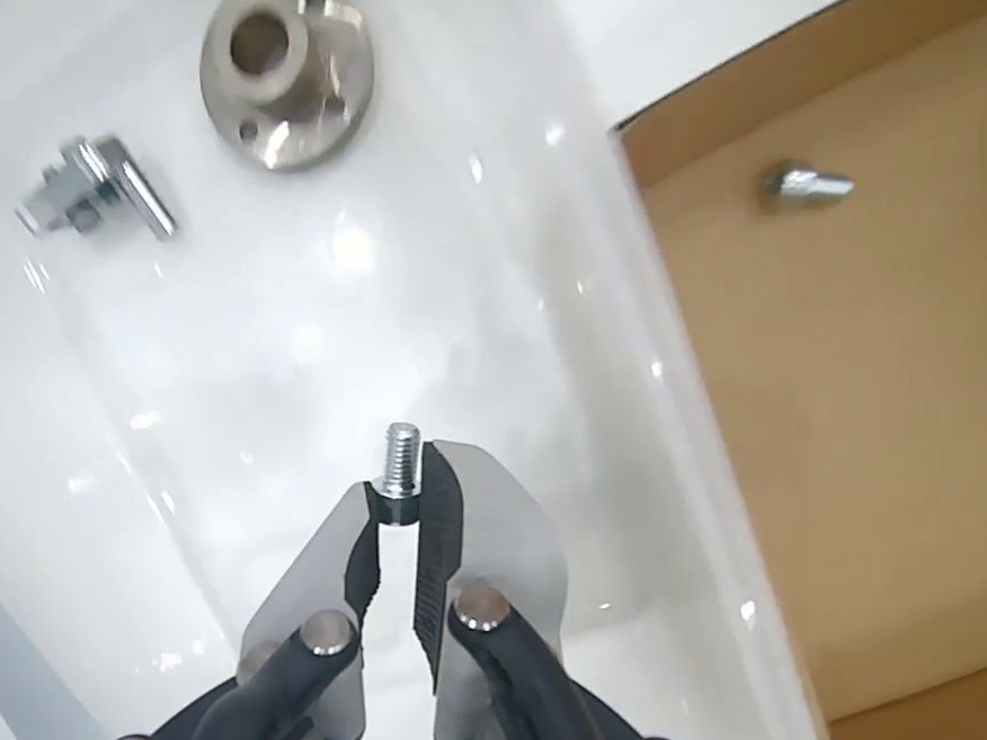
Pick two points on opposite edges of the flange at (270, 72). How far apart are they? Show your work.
Real size ~ 5.6 cm
Opposite edges: (201, 89), (371, 49)
Apparent size = sqrt((371 - 201)**2 + (89 - 49)**2) = 175 px
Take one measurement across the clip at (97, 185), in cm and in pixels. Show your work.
Real size ~ 3.1 cm
Opposite edges: (96, 225), (99, 138)
Apparent size = sqrt((99 - 96)**2 + (225 - 138)**2) = 87 px
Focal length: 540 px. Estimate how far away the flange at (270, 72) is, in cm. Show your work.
Depth = focal length * real size / apparent size = 540 * 5.6 / 175 = 17.3 cm
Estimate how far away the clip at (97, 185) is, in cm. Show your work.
Depth = focal length * real size / apparent size = 540 * 3.1 / 87 = 19.2 cm
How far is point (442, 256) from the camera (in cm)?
18.2
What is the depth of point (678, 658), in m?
0.202
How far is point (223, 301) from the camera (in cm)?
20.1
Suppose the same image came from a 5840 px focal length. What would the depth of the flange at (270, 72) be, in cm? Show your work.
Depth = focal length * real size / apparent size = 5840 * 5.6 / 175 = 186.9 cm
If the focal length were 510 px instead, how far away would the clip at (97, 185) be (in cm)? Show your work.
Depth = focal length * real size / apparent size = 510 * 3.1 / 87 = 18.2 cm
